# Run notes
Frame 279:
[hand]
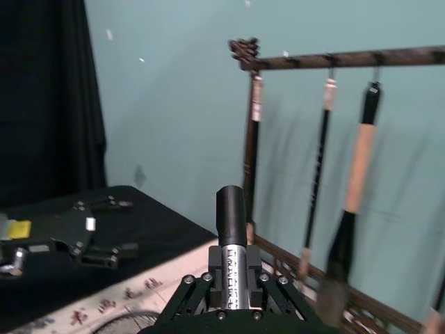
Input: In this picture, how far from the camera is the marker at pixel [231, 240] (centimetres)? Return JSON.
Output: {"answer_cm": 15.9}
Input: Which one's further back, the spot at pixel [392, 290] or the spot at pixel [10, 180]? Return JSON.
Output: {"answer": "spot at pixel [10, 180]"}
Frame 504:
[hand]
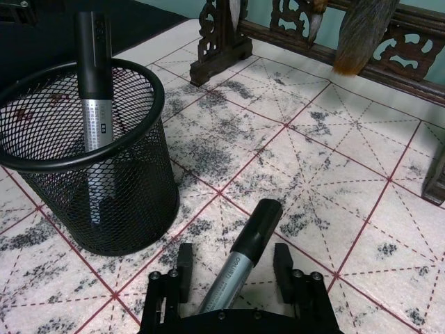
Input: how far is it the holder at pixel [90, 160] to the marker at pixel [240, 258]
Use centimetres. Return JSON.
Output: {"answer_cm": 10.6}
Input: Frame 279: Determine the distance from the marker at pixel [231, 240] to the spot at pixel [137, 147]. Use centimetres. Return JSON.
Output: {"answer_cm": 70.6}
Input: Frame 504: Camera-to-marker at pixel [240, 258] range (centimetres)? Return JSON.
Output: {"answer_cm": 17.0}
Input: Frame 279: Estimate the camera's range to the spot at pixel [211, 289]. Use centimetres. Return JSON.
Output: {"answer_cm": 14.0}
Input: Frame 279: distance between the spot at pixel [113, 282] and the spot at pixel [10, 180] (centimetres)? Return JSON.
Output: {"answer_cm": 60.6}
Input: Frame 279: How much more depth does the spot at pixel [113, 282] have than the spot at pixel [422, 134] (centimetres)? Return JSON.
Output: {"answer_cm": 13.2}
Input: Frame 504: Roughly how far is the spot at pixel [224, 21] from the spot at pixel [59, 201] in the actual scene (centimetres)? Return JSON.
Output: {"answer_cm": 24.7}
